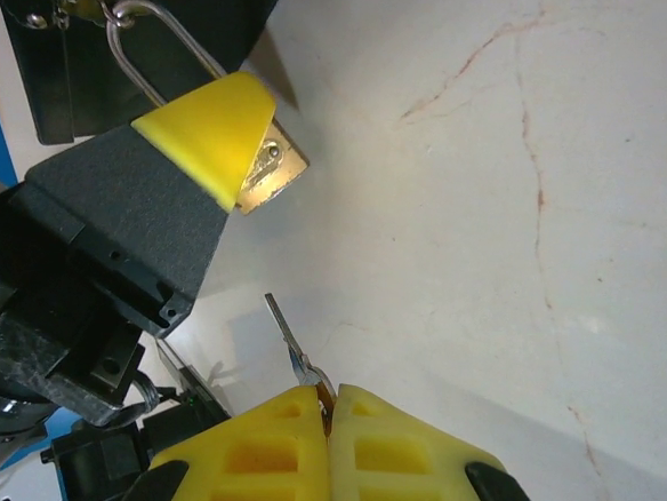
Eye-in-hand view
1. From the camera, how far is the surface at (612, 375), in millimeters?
Somewhere near 90 millimeters.
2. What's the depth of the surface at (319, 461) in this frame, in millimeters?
I'd say 64 millimeters.
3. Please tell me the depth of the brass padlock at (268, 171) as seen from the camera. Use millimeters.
It's 149 millimeters away.
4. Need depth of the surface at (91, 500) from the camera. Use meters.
The camera is 0.372 meters from the surface at (91, 500).
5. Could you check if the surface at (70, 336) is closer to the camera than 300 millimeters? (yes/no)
Yes.
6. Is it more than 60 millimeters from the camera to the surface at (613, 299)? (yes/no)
Yes.
